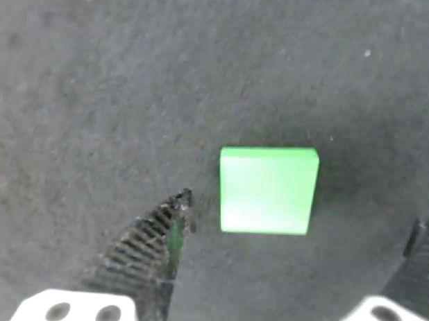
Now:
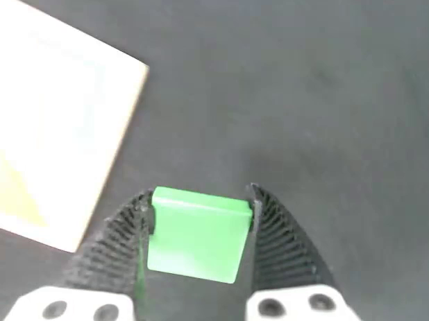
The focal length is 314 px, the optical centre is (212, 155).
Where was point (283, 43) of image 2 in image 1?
out of view
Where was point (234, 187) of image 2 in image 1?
[168, 83]
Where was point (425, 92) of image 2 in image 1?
out of view
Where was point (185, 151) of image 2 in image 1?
[63, 35]
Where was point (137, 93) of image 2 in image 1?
out of view
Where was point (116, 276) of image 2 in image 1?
on the gripper
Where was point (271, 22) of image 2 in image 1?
out of view
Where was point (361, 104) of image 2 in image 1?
out of view
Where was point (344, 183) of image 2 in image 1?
[367, 31]
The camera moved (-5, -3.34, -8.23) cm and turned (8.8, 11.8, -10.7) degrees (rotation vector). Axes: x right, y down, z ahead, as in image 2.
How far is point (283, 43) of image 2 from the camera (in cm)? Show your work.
In image 1: out of view, so can't triangulate
Estimated depth ≈ 17.1 cm
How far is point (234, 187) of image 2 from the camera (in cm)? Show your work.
In image 1: (168, 83)
Lens distortion: small
Corrected for the turn = (168, 83) rotated by (-8.8, -11.8, 10.7) degrees = (112, 117)
Parallax in x = 112 − 234 = -122 px
Pixels from centre = 112 − 212 = -100 px
Depth = (focal length × move right − pixels from centre × move ahead) ÷ parallax = (314 × (-5) − (-100) × (-8.23)) ÷ (-122) = (-1570 − 823) ÷ (-122) = -2393 ÷ (-122) = 19.6 cm
